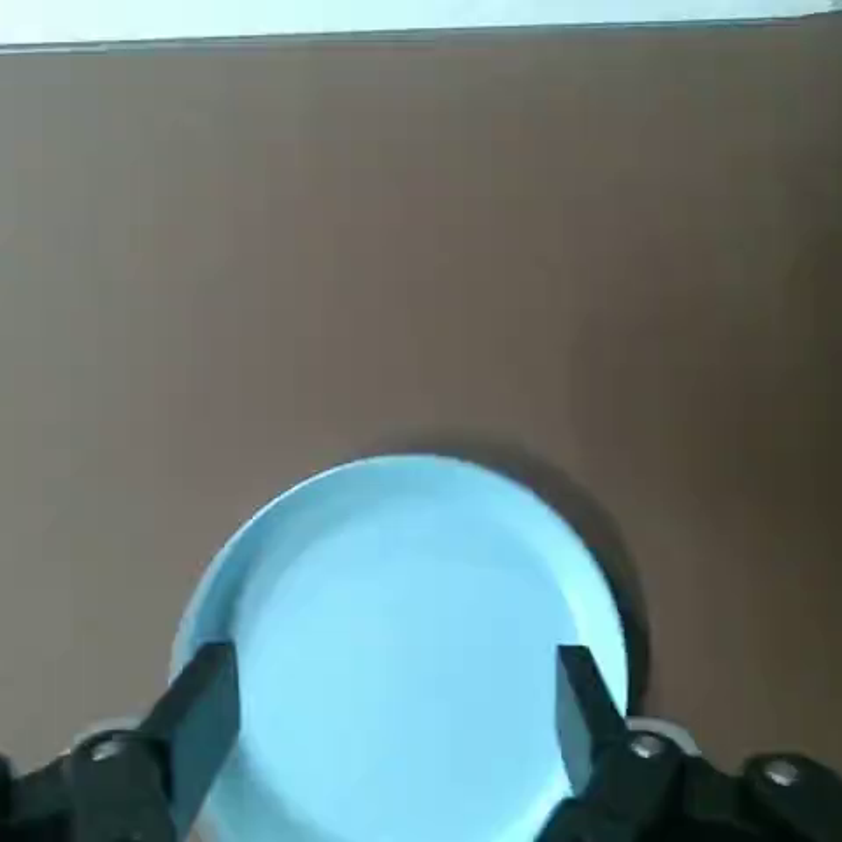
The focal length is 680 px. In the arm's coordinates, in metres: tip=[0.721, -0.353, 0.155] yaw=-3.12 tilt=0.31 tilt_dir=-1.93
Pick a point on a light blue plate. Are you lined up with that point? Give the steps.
Light blue plate: pixel (418, 632)
Going straight down, the gripper lands at: (380, 605)
Offset right in the picture ≈ 0.016 m
Offset up in the picture ≈ -0.012 m
Picture right, in the arm's axes = (cos(yaw), sin(yaw)) = (cos(-3.12), sin(-3.12)) = (-1.000, -0.022)
Picture up, in the arm's axes = (-sin(yaw), cos(yaw)) = (0.022, -1.000)
Move = offset right × picture right + offset up × picture up = 0.016 × (-1.000, -0.022) + (-0.012) × (0.022, -1.000) = (-0.016, 0.012) m
Goal = tip + move = (0.721, -0.353) + (-0.016, 0.012) = (0.705, -0.341) m
Distance to move = √((-0.016)² + 0.012²) = 0.02000 m
Lined up (within 0.02 m)? 0.02000 ≥ 0.02, so no
